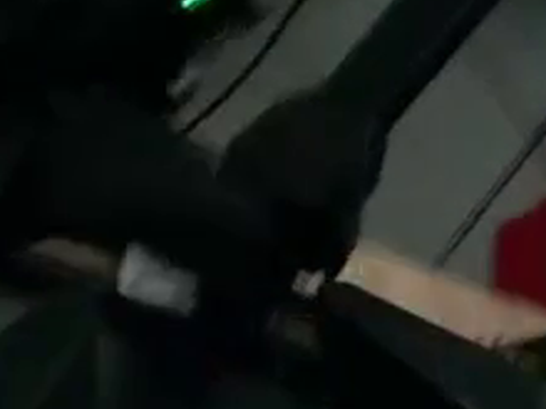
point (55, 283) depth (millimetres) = 495
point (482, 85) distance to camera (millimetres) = 3712
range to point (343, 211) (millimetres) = 467
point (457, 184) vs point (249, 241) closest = point (249, 241)
